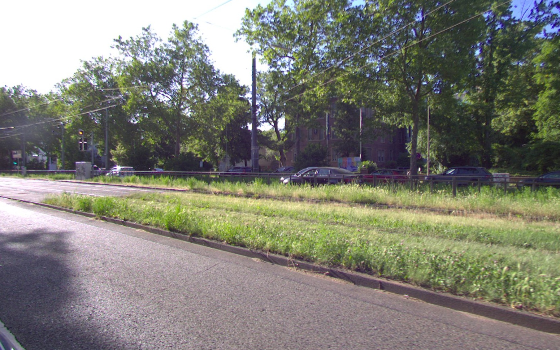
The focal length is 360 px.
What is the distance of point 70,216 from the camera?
1075 centimetres

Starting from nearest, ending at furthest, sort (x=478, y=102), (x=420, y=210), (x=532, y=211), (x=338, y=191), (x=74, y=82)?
1. (x=532, y=211)
2. (x=420, y=210)
3. (x=338, y=191)
4. (x=478, y=102)
5. (x=74, y=82)

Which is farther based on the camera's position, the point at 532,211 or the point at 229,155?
the point at 229,155

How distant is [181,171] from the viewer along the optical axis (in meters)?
40.8

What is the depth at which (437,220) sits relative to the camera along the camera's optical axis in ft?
28.6

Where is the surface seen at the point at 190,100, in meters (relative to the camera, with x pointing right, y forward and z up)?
(-10.20, 41.04, 8.25)

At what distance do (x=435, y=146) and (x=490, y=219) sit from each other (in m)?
30.9

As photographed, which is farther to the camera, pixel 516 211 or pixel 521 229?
pixel 516 211

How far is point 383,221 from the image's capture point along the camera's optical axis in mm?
8386

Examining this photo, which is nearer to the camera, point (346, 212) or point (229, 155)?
point (346, 212)

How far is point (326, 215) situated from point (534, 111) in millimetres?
52205

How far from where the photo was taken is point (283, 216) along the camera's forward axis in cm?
973

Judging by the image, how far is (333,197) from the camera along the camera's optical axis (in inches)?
518

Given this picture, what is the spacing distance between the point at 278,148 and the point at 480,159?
33354mm

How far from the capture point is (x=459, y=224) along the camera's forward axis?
8218 mm

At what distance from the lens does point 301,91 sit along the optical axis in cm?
2891

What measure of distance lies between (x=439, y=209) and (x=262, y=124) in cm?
4813

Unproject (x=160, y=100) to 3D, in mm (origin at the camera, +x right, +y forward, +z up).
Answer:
(-14243, 42838, 8624)

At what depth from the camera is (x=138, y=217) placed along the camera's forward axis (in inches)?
346

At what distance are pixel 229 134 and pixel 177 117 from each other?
1310 cm

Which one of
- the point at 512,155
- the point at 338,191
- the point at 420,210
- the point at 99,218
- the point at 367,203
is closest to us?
the point at 99,218

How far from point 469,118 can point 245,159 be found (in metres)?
32.8

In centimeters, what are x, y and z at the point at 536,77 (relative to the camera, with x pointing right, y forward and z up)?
(3304, 4569, 1217)
